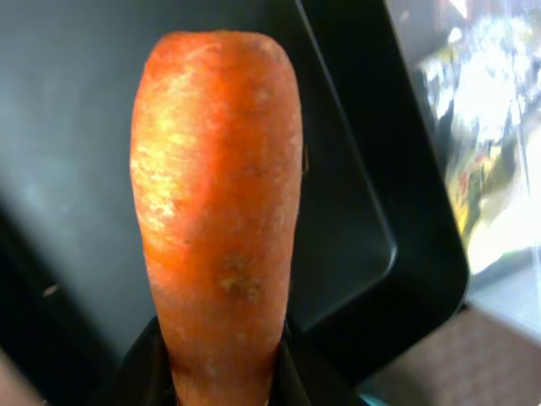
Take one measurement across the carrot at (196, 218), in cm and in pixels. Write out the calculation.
Physical size ≈ 2.9 cm
Opposite edges: (139, 218), (295, 218)
Size in the image = 295 − 139 = 156 px
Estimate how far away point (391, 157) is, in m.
0.174
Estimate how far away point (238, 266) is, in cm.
6.4
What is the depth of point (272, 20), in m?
0.166
